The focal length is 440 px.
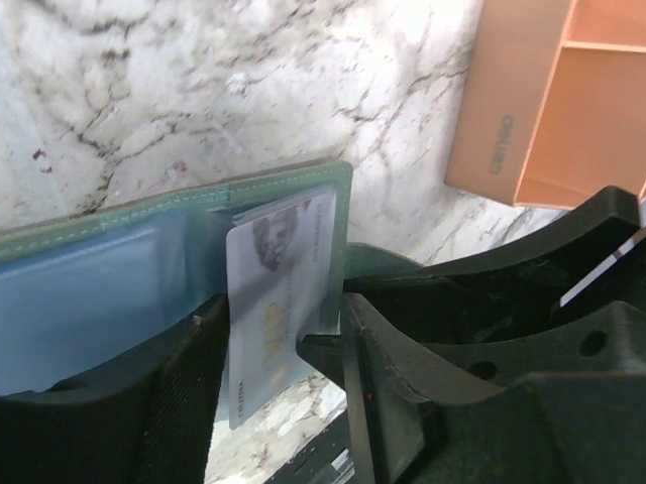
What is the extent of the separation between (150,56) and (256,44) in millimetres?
36

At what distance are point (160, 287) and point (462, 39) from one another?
0.623 ft

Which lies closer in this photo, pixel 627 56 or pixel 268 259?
pixel 268 259

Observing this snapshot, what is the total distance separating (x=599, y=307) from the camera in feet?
0.48

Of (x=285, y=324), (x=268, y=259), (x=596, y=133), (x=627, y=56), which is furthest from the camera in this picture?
(x=596, y=133)

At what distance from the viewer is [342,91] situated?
17.3 cm

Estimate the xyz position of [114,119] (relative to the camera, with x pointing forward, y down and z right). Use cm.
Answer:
(11.3, -3.2, -5.5)

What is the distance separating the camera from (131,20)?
0.11m

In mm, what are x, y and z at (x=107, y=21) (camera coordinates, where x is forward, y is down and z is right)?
(103, -53, -52)

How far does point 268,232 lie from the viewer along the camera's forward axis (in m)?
0.15

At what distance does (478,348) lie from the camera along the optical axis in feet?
0.46

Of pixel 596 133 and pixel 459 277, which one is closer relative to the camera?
pixel 459 277

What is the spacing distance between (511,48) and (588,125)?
0.238ft

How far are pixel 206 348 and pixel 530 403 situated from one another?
89 millimetres

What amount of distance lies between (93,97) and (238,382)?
10.7 centimetres

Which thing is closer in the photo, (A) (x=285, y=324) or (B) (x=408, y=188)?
(A) (x=285, y=324)

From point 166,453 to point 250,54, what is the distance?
113 millimetres

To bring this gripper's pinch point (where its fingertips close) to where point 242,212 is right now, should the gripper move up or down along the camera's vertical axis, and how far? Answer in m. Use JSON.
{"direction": "up", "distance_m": 0.030}

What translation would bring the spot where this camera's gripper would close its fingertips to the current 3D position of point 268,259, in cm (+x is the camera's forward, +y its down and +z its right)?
(0.2, -1.4, -0.6)

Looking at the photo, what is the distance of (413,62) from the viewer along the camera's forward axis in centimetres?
20.0

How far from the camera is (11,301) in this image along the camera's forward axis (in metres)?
0.10

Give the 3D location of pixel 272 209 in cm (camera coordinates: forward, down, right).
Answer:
(14.7, -1.1, -1.7)

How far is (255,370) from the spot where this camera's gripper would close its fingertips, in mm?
37

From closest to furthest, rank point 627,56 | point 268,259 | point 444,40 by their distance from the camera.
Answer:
point 268,259, point 444,40, point 627,56

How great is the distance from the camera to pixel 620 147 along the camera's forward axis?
0.25m

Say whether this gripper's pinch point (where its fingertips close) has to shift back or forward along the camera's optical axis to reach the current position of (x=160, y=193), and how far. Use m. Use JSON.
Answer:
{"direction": "back", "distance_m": 0.018}

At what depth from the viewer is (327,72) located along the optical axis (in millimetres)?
163
